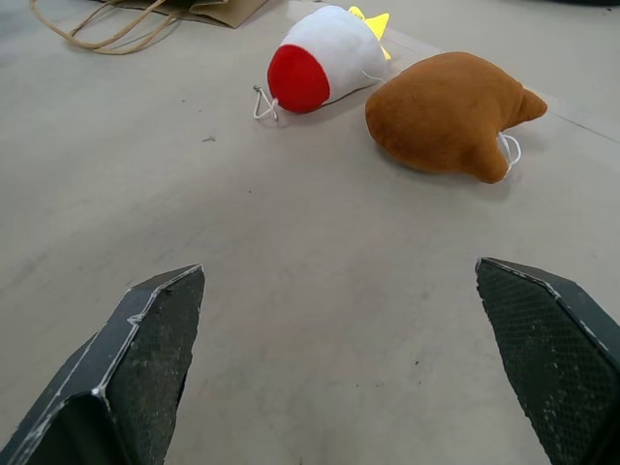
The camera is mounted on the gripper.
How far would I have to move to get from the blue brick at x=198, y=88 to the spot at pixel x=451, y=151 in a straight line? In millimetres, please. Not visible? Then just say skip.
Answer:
skip
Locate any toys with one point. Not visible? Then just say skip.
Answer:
x=446, y=111
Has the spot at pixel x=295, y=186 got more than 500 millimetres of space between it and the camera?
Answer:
no
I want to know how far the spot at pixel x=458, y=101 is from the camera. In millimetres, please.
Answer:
209
